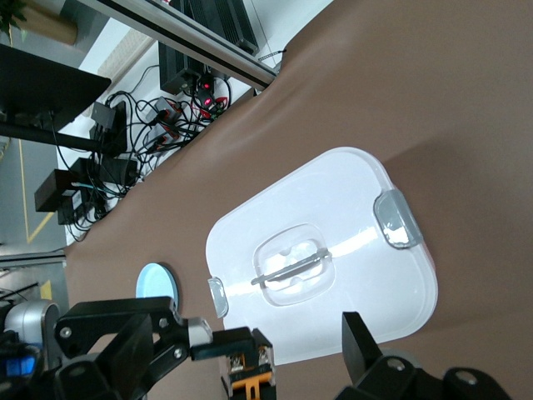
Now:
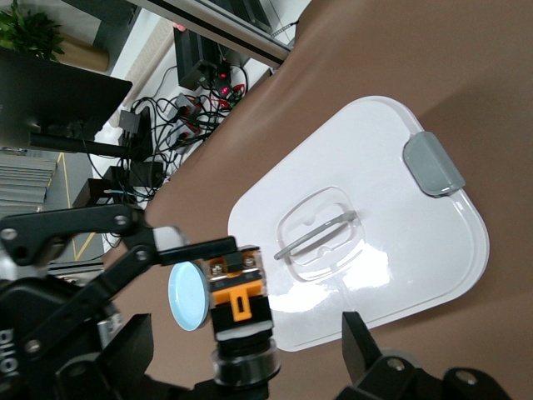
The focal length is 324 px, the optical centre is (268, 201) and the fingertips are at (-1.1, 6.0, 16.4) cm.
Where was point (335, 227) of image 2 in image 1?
[309, 262]
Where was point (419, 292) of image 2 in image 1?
[377, 328]
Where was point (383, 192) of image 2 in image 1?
[353, 237]
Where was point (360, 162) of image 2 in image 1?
[335, 206]
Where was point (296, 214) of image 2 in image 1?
[272, 243]
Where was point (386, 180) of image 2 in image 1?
[357, 226]
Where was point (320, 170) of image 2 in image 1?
[298, 206]
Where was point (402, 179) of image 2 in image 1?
[371, 228]
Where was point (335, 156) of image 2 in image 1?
[313, 196]
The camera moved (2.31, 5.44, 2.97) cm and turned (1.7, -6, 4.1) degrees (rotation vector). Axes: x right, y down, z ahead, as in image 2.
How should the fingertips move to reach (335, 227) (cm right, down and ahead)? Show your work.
Match in image 1: (309, 262)
Lens distortion: small
Corrected for the turn = (309, 262) rotated by (-1.7, 6, -4.1) degrees = (349, 269)
Parallax in y = 269 − 227 = 42 px
Pixels from centre = 269 − 201 = 68 px
Depth = (focal length × move down − pixels from centre × move ahead) / parallax = (324 × 5.44 − 68 × 2.97) / 42 = (1762.56 − 201.96) / 42 = 1560.6 / 42 = 37.2 cm
Right of the camera = (x − centre x) × depth / focal length = (335 − 268) × 37.2 / 324 = 7.7 cm
Down from the camera = (y − centre y) × depth / focal length = (227 − 201) × 37.2 / 324 = 3.0 cm
From the fingertips = (right, down, depth) − fingertips = (7.7, 3.0, 37.2) − (-1.1, 6.0, 16.4) = (8.8, -3.0, 20.8) cm
Between the fingers? no
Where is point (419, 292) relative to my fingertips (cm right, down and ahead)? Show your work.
Match in image 1: (377, 328)
Lens distortion: small
Corrected for the turn = (377, 328) rotated by (-1.7, 6, -4.1) degrees = (428, 335)
Parallax in y = 335 − 292 = 43 px
Pixels from centre = 335 − 201 = 134 px
Depth = (focal length × move down − pixels from centre × move ahead) / parallax = (324 × 5.44 − 134 × 2.97) / 43 = (1762.56 − 397.98) / 43 = 1364.58 / 43 = 31.7 cm
Right of the camera ≈ 14.9 cm
Down from the camera ≈ 9.0 cm
From the fingertips = (right, down, depth) − fingertips = (14.9, 9.0, 31.7) − (-1.1, 6.0, 16.4) = (16.0, 3.0, 15.3) cm
Between the fingers? no
